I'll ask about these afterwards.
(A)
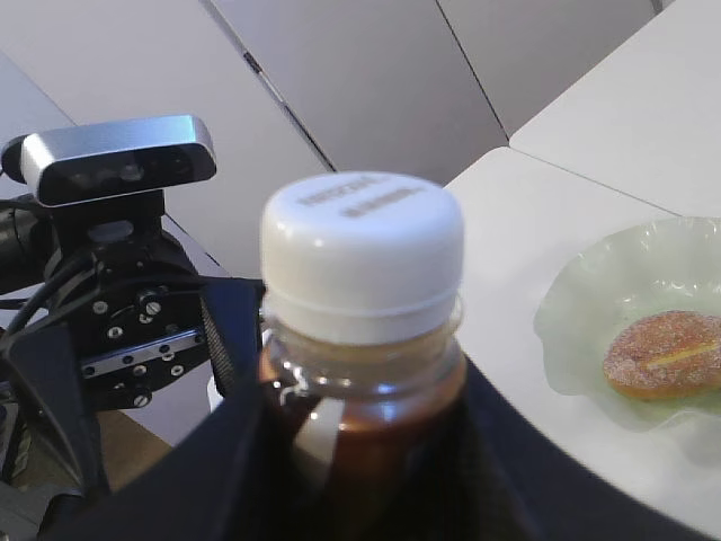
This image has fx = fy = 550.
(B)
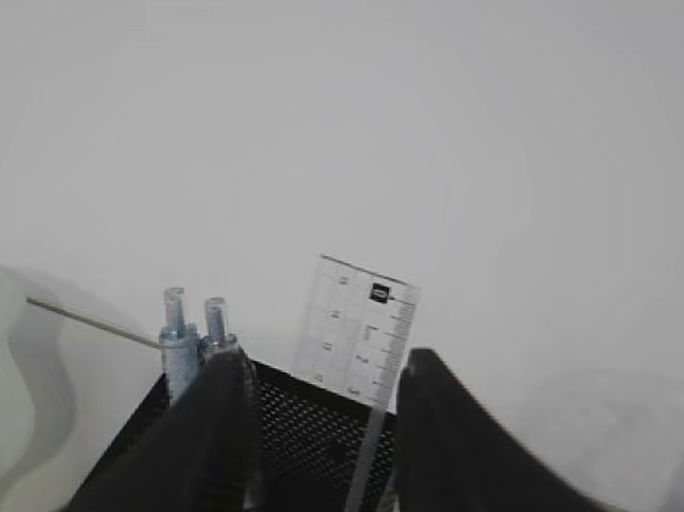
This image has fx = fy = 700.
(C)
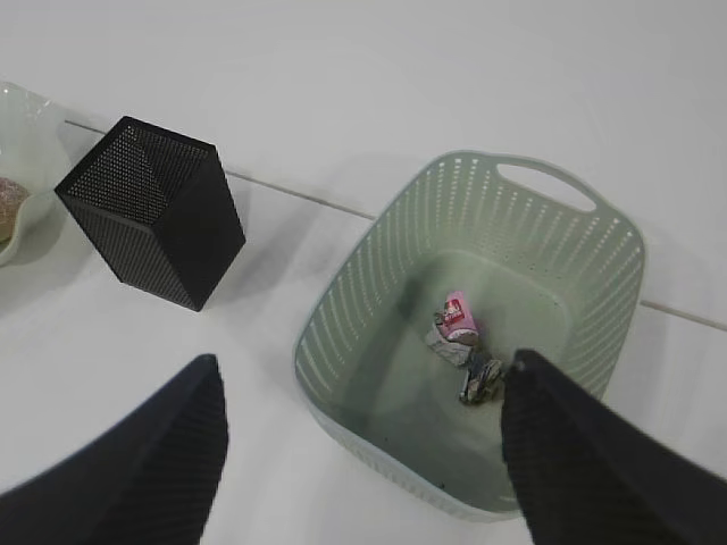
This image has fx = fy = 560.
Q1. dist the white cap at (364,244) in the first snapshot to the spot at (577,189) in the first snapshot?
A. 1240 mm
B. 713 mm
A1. B

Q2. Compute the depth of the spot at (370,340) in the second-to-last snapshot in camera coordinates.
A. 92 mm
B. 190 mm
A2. B

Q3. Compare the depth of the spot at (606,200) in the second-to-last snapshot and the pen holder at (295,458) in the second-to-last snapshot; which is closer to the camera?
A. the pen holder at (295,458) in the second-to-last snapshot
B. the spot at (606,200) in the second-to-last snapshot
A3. A

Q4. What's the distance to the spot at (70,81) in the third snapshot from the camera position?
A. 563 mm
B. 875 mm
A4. A

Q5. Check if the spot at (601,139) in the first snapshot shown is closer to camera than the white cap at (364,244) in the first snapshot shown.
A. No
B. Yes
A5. A

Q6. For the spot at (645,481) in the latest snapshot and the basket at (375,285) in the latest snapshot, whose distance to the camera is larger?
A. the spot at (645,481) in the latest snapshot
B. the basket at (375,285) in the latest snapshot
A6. B

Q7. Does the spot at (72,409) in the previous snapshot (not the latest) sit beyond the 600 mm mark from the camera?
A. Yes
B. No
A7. B

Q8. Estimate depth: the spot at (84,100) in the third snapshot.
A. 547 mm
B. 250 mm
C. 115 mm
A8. A

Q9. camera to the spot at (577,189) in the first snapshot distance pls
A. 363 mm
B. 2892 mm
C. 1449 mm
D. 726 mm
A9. D

